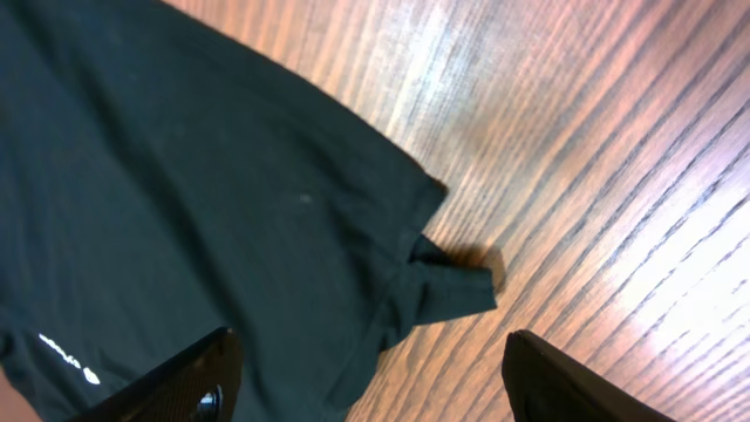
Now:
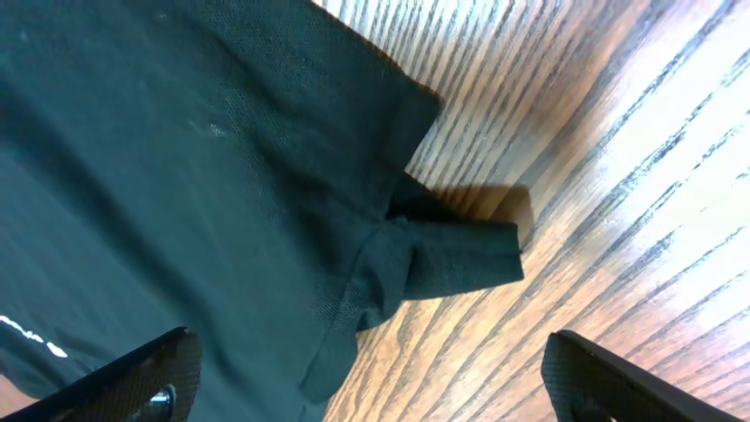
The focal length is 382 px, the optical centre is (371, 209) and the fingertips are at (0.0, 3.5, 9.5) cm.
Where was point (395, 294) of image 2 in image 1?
[409, 320]
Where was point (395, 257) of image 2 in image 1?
[411, 291]
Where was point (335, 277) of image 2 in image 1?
[369, 302]
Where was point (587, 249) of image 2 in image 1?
[540, 291]
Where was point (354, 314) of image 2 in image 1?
[379, 333]
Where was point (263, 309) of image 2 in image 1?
[303, 334]
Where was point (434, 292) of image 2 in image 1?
[436, 317]
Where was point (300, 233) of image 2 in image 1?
[349, 269]
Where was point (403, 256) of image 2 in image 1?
[417, 290]
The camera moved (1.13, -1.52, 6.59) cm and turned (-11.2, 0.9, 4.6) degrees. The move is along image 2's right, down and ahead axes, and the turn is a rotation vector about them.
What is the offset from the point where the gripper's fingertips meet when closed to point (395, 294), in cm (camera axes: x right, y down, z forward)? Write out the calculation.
Same point in image 1: (409, 320)
Lens distortion: small
Without the rotation = (409, 320) rotated by (11.2, -0.9, -4.6) degrees = (407, 239)
Disparity in y = 239 − 294 = -55 px
Pixels from centre = 239 − 209 = 30 px
Depth = (focal length × move down − pixels from centre × move ahead) ÷ disparity = (382 × (-1.52) − 30 × 6.59) ÷ (-55) = (-580.64 − 197.7) ÷ (-55) = -778.34 ÷ (-55) = 14.2 cm
Right of the camera = (x − centre x) × depth ÷ focal length = (395 − 371) × 14.2 ÷ 382 = 0.9 cm
Down from the camera = (y − centre y) × depth ÷ focal length = (294 − 209) × 14.2 ÷ 382 = 3.2 cm
From the fingertips = (right, down, depth) − fingertips = (0.9, 3.2, 14.2) − (0.0, 3.5, 9.5) = (0.9, -0.3, 4.7) cm
Between the fingers? no
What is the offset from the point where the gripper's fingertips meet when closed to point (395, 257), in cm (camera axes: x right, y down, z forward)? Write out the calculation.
Same point in image 1: (411, 291)
Lens distortion: small
Without the rotation = (411, 291) rotated by (11.2, -0.9, -4.6) degrees = (407, 212)
Disparity in y = 212 − 257 = -45 px
Pixels from centre = 212 − 209 = 3 px
Depth = (focal length × move down − pixels from centre × move ahead) ÷ disparity = (382 × (-1.52) − 3 × 6.59) ÷ (-45) = (-580.64 − 19.77) ÷ (-45) = -600.41 ÷ (-45) = 13.3 cm
Right of the camera = (x − centre x) × depth ÷ focal length = (395 − 371) × 13.3 ÷ 382 = 0.8 cm
Down from the camera = (y − centre y) × depth ÷ focal length = (257 − 209) × 13.3 ÷ 382 = 1.7 cm
From the fingertips = (right, down, depth) − fingertips = (0.8, 1.7, 13.3) − (0.0, 3.5, 9.5) = (0.8, -1.8, 3.8) cm
Between the fingers? no
